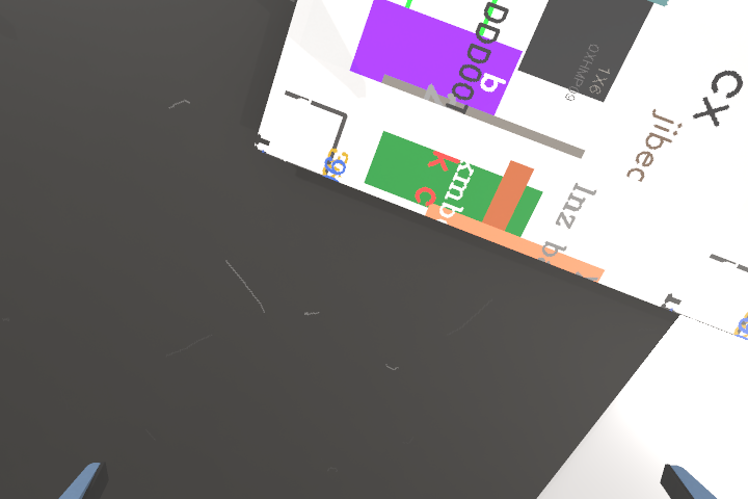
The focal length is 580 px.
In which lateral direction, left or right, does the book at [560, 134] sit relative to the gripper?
Right.

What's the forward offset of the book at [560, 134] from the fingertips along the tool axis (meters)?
0.115 m.

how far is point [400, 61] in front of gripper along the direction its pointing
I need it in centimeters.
12.5 cm.

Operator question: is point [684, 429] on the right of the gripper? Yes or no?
Yes.

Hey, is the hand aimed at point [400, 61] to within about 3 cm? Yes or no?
No.

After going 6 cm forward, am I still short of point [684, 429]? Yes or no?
Yes.

